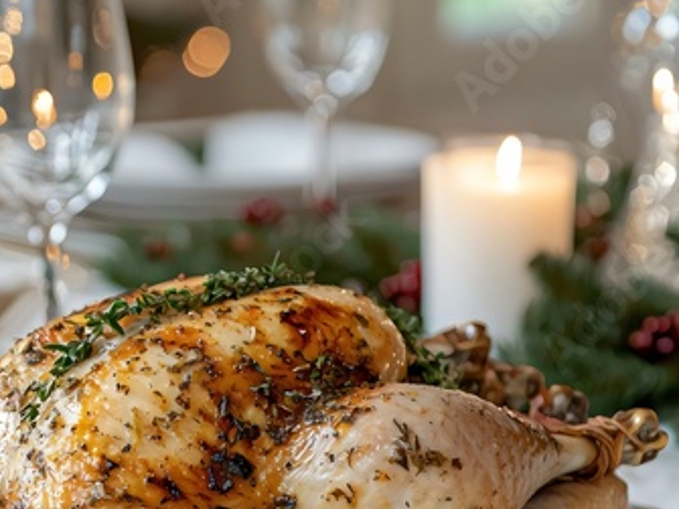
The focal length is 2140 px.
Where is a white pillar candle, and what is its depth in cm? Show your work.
Position in the image: (491, 230)
Opposite edges: (450, 325), (523, 147)
Size in pixels = √((523 - 450)² + (325 - 147)²) = 192 px
Physical size ≈ 12.4 cm
Depth = focal length × physical size / size in pixels = 2140 × 12.4 / 192 = 138.2 cm
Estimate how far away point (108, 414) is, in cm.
89.0
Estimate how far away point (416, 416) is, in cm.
89.0
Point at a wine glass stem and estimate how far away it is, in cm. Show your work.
Position in the image: (323, 157)
Opposite edges: (319, 104), (325, 207)
Size in pixels = √((325 - 319)² + (207 - 104)²) = 103 px
Physical size ≈ 8.3 cm
Depth = focal length × physical size / size in pixels = 2140 × 8.3 / 103 = 172.4 cm
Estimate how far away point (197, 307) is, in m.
0.95
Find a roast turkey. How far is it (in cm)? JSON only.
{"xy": [246, 487], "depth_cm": 88.8}
